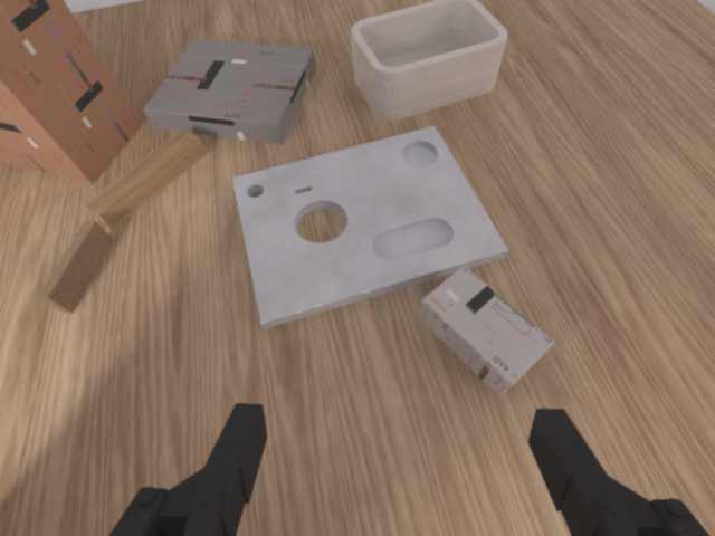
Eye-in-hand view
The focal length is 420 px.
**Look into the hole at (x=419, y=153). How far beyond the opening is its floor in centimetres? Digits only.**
0.7

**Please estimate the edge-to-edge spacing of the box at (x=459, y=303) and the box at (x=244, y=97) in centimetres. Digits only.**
19.4

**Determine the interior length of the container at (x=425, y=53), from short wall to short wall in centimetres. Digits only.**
10.7

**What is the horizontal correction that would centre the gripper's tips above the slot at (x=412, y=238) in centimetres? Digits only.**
14.2

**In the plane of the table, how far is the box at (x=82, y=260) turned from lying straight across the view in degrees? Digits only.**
80

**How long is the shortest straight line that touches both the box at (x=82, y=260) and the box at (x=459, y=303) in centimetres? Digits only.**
23.5

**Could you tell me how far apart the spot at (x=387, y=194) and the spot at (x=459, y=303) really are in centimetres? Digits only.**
10.9

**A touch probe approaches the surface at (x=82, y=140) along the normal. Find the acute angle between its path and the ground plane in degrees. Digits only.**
0

